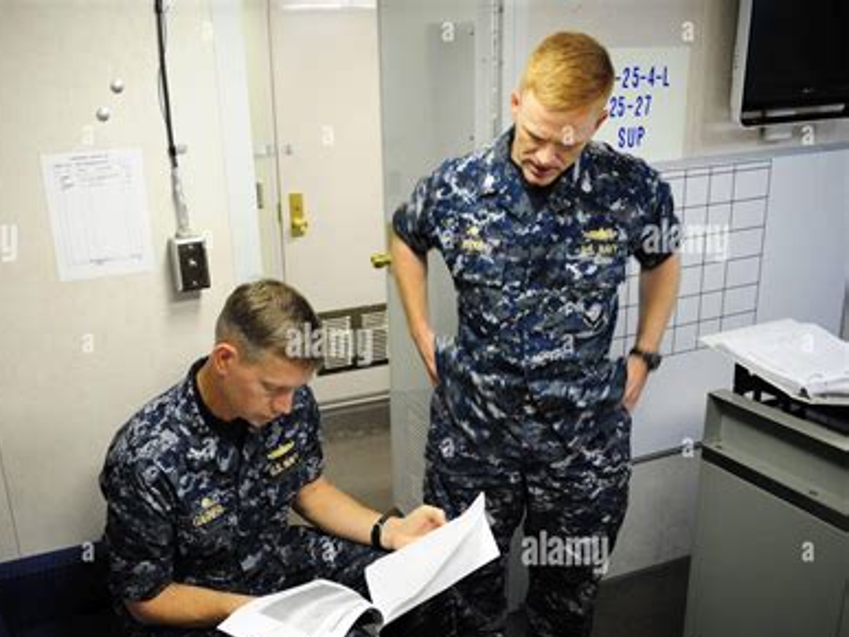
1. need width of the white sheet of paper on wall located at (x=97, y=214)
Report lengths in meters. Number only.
0.20
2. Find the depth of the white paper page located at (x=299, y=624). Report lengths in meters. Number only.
1.73
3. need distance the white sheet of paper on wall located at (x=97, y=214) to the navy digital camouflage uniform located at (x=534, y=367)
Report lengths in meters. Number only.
0.91
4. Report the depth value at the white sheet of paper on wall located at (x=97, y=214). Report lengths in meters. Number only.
2.10
